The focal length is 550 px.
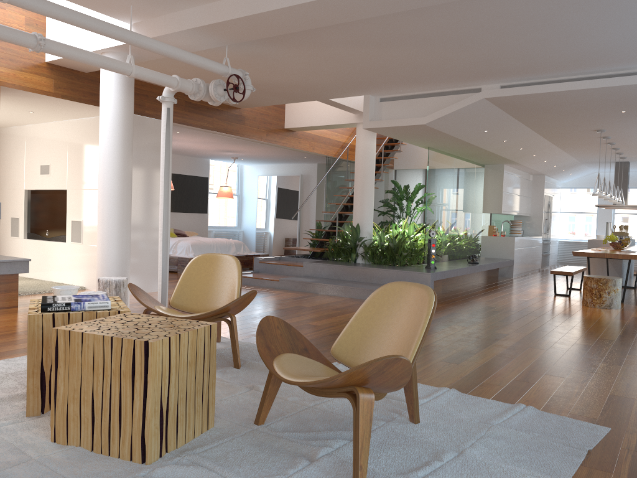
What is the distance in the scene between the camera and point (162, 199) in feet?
17.4

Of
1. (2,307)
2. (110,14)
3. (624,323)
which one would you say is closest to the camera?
(110,14)

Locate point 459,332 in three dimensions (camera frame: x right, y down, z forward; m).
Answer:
(1.36, 0.90, 5.33)

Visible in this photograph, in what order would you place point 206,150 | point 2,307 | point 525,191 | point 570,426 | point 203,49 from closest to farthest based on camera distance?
point 570,426 < point 203,49 < point 2,307 < point 206,150 < point 525,191

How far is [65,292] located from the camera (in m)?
3.13

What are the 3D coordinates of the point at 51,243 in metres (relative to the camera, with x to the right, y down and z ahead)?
(-3.76, 0.06, 7.78)

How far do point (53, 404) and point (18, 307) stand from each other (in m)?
3.92

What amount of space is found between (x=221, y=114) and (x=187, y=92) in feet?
9.83

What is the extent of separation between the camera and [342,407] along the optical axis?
3069mm

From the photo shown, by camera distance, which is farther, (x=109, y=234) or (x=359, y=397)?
(x=109, y=234)

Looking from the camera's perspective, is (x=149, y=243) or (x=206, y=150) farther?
(x=206, y=150)

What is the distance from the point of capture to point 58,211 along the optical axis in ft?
25.5

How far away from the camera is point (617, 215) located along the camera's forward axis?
1457cm

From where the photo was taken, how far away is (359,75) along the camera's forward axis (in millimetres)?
6348

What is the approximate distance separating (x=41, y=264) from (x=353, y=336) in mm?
6562

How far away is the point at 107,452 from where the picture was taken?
2352 millimetres

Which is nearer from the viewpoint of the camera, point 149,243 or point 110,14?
point 110,14

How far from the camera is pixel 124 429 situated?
231 centimetres

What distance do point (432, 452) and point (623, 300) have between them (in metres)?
6.60

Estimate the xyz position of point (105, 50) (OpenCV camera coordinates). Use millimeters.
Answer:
(-2100, -1855, 5438)

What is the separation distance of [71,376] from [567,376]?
10.5 ft

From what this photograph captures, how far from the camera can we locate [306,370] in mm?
2531

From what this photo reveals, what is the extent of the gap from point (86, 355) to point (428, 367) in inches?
96.2
